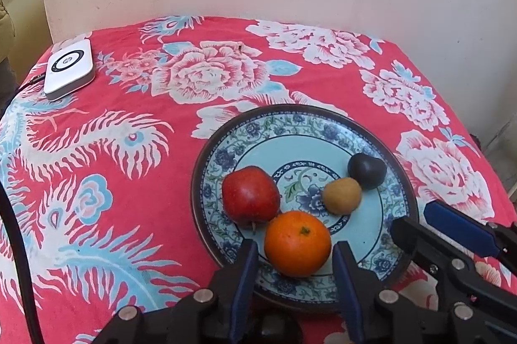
1. Of the red apple and the brown-yellow round fruit at (342, 195), how many sit further right in the photo than the brown-yellow round fruit at (342, 195): none or one?
none
2. If you cropped inward from the right edge of this photo, which would be cut off first, the dark fruit at (273, 335) or the dark plum?
the dark plum
3. Reading the scene left to right like a line of text, which comes first, the brown-yellow round fruit at (342, 195) or the red apple?
the red apple
4. If the wrist camera were rolled a half turn about its viewing axis before the shot, which side of the dark plum would the dark fruit at (273, 335) appear on, right or left?
right
5. Relative to the dark fruit at (273, 335), does the brown-yellow round fruit at (342, 195) belong to the foreground or the background of the shot?
the background
